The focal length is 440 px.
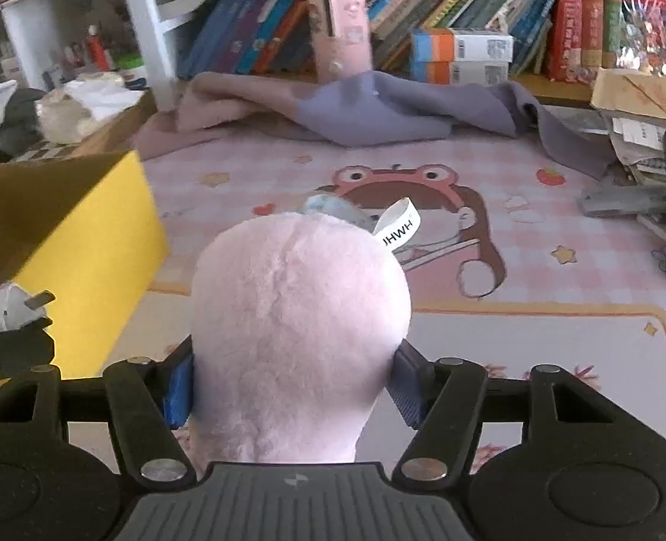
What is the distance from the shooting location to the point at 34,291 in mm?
245

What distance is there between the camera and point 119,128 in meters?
0.626

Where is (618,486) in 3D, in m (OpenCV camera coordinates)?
(0.043, 0.032, 0.050)

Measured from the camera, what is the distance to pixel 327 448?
0.352 ft

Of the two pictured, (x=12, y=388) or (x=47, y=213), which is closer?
(x=12, y=388)

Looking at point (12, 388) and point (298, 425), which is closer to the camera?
point (12, 388)

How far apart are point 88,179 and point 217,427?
0.358 meters

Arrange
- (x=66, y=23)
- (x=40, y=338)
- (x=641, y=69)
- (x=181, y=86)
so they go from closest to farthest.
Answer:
(x=40, y=338) → (x=641, y=69) → (x=181, y=86) → (x=66, y=23)

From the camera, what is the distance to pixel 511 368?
0.294 meters

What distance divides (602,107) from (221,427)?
19.68 inches

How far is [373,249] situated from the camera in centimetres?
12.3

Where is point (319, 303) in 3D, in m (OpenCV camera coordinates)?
(-0.003, 0.008, 0.108)

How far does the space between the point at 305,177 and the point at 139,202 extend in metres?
0.202

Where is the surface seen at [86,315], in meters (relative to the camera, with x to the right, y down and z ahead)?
(-0.187, 0.037, 0.301)

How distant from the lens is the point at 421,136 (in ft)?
1.750

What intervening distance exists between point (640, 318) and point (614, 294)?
1.32 inches

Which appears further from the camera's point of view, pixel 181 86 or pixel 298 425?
pixel 181 86

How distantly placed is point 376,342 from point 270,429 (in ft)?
0.112

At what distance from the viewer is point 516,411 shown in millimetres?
85

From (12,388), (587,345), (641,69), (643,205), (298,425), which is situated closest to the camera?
(12,388)

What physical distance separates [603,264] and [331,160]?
0.330 meters

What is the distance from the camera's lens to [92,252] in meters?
0.305

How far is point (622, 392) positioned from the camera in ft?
0.862
